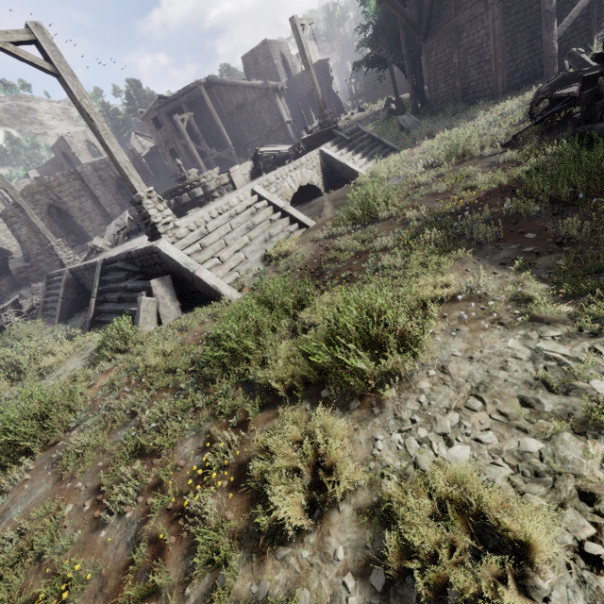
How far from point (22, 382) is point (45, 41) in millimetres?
7901

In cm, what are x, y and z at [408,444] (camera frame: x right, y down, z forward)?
(86, 116, 246)

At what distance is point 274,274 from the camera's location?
7188mm

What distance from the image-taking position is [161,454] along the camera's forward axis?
3.54 meters

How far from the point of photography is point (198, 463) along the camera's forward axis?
10.5 feet

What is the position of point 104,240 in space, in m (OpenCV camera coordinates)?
(-9.02, -2.82, 13.77)

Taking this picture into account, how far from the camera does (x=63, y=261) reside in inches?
567

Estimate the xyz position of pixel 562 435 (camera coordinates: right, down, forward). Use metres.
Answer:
(1.82, 0.93, 2.11)

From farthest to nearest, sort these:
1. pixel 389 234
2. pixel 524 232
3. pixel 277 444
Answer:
pixel 389 234 > pixel 524 232 > pixel 277 444

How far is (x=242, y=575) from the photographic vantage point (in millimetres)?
2184

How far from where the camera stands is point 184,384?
4.51 metres

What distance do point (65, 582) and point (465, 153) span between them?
35.8 feet

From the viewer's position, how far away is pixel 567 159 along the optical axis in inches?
185

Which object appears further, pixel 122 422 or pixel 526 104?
pixel 526 104

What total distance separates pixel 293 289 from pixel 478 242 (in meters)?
3.24

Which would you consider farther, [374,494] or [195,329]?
[195,329]

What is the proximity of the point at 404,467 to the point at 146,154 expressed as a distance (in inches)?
2083

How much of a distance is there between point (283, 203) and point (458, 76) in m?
14.7

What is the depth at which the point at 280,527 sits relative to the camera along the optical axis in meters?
2.33

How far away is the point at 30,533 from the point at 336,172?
12648mm

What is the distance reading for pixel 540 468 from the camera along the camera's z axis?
201 cm

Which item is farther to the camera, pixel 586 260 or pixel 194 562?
pixel 586 260

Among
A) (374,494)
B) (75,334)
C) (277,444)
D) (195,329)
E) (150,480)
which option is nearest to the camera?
(374,494)
